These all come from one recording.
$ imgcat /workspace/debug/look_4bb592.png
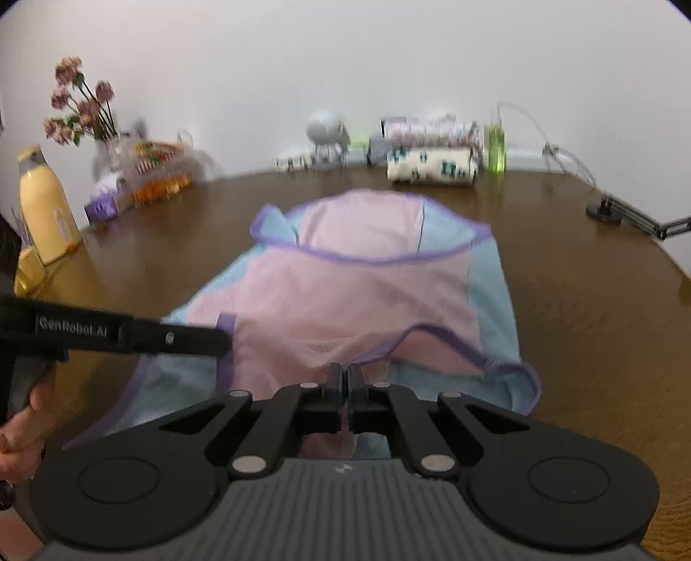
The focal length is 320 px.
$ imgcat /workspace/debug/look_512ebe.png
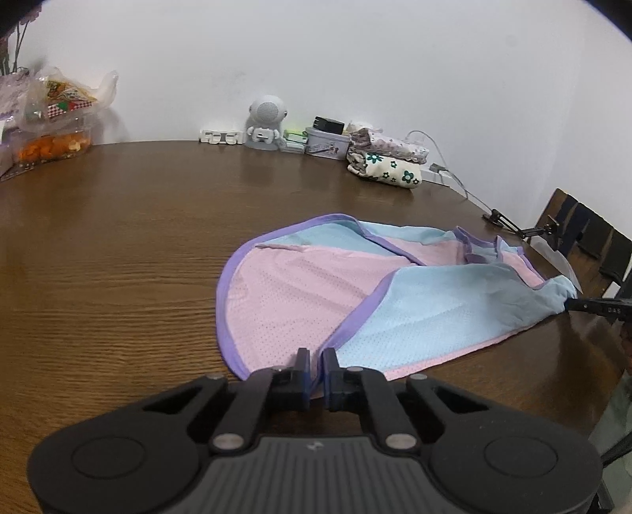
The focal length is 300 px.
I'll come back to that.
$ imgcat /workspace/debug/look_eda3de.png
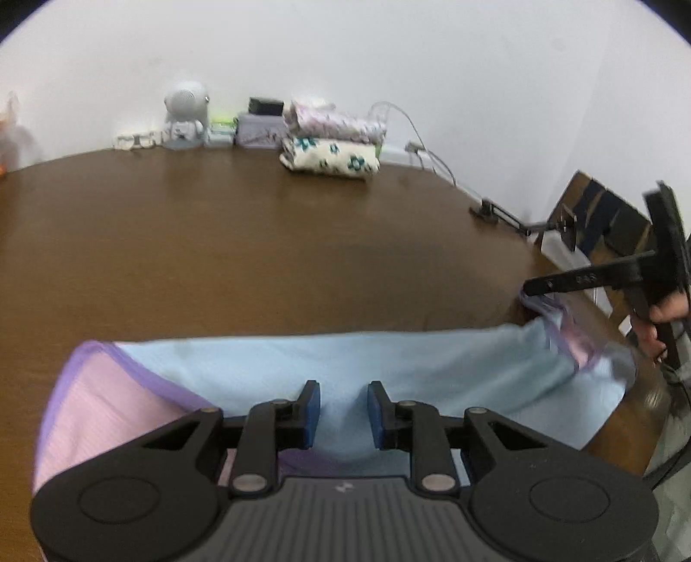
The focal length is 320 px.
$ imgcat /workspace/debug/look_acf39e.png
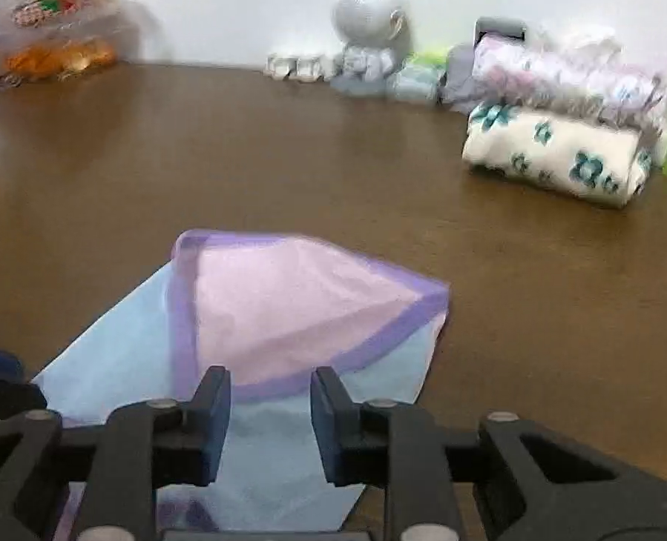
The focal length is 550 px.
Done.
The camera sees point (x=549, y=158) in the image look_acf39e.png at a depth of 39.2 cm.
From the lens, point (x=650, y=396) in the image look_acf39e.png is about 23.9 cm away.
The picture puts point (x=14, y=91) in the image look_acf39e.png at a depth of 71.5 cm.
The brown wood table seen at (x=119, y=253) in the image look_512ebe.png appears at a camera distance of 21.9 cm.
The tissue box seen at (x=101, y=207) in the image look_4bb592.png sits 73.7 cm from the camera.
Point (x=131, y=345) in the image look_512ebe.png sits 15.4 cm from the camera.
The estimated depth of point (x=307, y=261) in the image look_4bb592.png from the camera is 31.3 cm.
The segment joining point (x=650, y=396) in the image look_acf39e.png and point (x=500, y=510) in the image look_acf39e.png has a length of 21.2 cm.
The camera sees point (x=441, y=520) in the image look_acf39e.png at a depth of 6.4 cm.
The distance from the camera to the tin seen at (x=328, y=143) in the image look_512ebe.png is 65.0 cm.
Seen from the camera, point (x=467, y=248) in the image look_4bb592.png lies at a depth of 29.7 cm.
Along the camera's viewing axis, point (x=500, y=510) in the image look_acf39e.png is 7.6 cm out.
